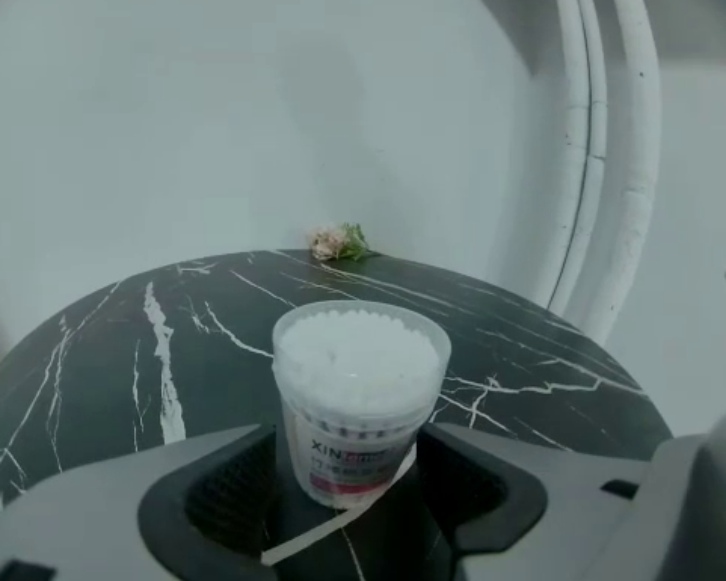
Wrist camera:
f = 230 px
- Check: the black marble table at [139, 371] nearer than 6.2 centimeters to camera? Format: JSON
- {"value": false}
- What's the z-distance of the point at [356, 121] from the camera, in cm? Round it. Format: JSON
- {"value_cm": 57}
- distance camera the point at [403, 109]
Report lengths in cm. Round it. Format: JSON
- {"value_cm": 60}
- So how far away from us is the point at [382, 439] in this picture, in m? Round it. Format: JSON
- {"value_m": 0.06}
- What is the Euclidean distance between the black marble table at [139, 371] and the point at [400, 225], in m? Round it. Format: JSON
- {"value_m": 0.72}
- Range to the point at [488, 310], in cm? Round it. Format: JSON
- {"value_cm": 37}
